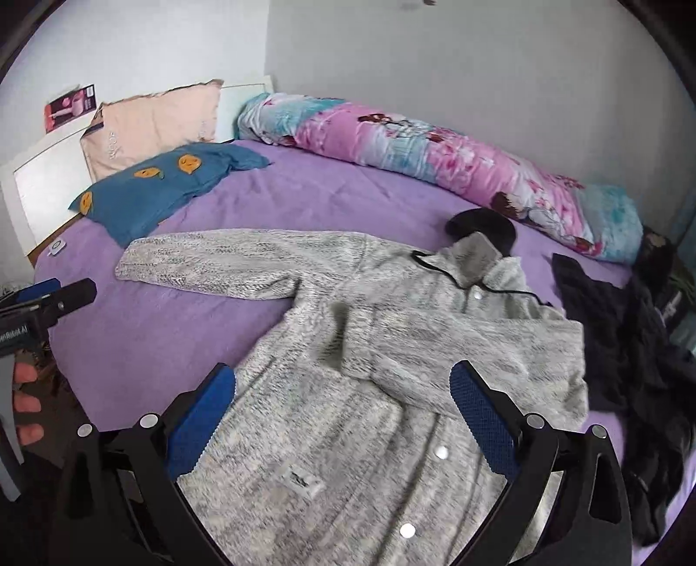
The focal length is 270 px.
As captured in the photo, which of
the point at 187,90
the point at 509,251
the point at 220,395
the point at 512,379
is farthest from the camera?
the point at 187,90

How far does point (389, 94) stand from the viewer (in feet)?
3.348

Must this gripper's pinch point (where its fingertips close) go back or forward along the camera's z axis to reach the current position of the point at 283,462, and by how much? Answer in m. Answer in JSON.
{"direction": "forward", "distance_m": 0.128}

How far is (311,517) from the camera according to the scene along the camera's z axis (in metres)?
0.215

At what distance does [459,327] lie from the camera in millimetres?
378

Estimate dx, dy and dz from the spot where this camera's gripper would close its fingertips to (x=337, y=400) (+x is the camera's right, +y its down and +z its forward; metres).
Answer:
(-0.008, 0.098, 0.189)

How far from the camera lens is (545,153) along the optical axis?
840mm

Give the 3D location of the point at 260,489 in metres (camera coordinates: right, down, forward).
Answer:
(-0.091, 0.216, 0.228)

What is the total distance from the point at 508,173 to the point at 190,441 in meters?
1.047

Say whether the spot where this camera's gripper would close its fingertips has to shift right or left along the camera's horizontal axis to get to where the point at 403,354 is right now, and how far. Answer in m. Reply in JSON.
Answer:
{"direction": "right", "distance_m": 0.083}

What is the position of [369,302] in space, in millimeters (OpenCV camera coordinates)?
(42, 15, 443)

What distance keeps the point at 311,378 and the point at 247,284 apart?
0.623 feet

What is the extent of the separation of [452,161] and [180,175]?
0.910 metres

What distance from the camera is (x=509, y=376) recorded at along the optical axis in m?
0.338

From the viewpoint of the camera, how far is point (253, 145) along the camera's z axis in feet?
3.465

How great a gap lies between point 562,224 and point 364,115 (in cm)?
86.9

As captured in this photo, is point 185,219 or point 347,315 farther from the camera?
point 185,219

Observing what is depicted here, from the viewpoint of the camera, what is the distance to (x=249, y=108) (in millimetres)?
1052

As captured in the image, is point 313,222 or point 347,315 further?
point 313,222

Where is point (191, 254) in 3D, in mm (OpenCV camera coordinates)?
(-295, -77, 459)

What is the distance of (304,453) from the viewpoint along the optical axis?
0.269m

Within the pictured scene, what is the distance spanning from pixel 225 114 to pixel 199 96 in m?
0.259

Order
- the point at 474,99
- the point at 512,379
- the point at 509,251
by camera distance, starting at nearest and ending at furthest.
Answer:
the point at 512,379, the point at 509,251, the point at 474,99

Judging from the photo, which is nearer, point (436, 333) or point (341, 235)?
point (436, 333)

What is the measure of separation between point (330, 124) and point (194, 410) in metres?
1.095

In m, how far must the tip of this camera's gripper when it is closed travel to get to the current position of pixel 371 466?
0.213

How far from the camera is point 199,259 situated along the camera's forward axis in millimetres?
450
